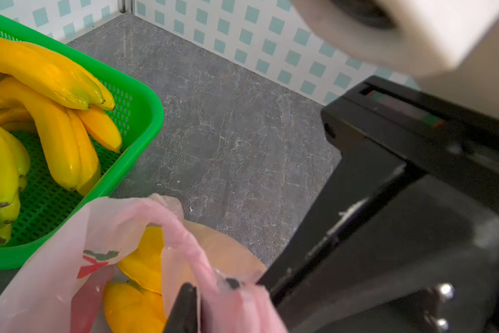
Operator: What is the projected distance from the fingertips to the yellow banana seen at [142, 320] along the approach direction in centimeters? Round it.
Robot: 10
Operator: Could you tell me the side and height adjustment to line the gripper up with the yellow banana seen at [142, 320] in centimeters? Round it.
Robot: 6 to the left, 15 down
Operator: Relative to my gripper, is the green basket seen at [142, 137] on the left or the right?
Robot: left
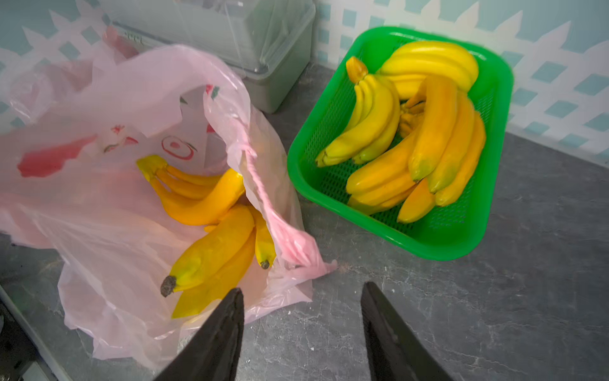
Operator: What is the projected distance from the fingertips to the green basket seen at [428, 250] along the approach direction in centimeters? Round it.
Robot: 14
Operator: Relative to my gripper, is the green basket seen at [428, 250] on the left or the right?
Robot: right
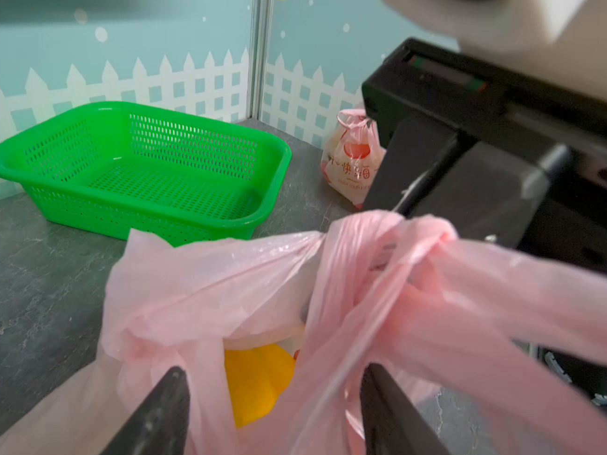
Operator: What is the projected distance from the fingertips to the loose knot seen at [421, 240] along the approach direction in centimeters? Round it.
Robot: 1
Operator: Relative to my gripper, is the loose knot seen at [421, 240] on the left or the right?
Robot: right
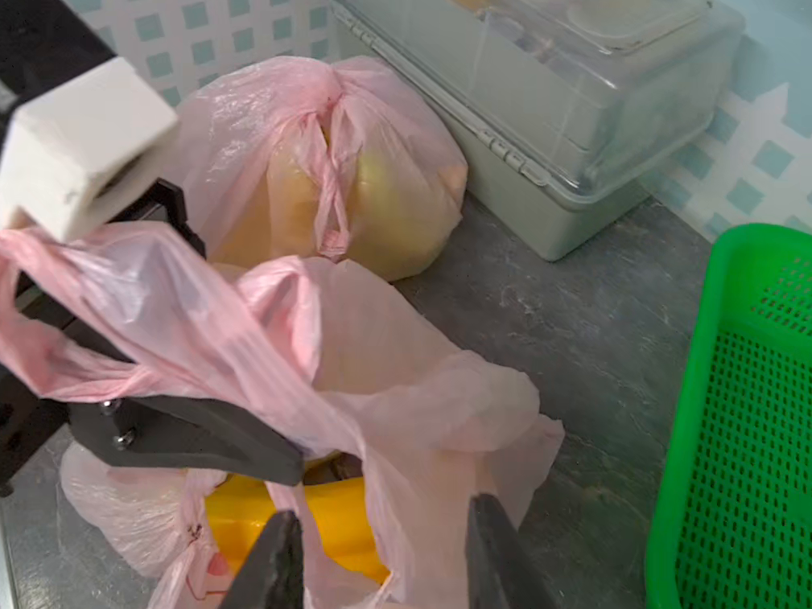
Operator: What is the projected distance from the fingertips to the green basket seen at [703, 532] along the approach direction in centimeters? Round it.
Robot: 22
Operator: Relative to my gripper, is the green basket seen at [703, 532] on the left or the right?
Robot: right
